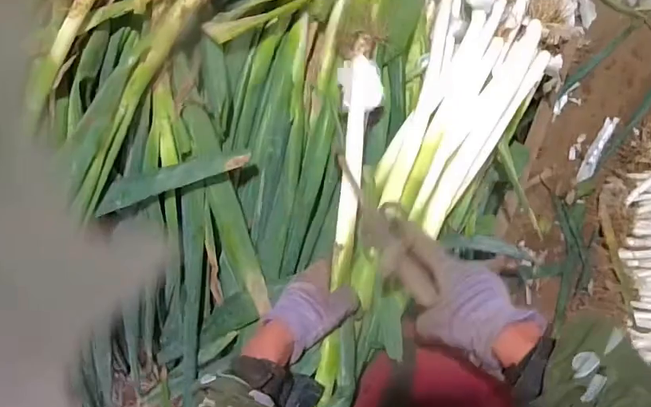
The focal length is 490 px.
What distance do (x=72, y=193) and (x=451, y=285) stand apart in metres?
0.41

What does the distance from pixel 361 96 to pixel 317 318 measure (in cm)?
27.1

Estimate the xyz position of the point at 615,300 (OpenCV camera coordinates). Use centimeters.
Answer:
(69.4, 26.3, 103.9)

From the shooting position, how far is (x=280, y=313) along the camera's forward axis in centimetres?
47.6

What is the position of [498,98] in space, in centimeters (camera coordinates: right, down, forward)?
(23.3, -14.0, 62.2)

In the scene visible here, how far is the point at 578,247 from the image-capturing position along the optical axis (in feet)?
3.75

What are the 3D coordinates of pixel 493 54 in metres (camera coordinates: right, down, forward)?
(0.234, -0.208, 0.636)

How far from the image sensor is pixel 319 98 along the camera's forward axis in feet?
2.07

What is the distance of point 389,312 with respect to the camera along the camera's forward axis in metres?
0.56

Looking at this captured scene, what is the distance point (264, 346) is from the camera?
1.444 feet

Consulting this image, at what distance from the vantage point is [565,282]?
118.2cm

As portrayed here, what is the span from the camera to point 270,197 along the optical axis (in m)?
0.62

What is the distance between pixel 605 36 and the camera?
1025mm

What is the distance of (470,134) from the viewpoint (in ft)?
1.99

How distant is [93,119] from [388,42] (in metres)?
0.39
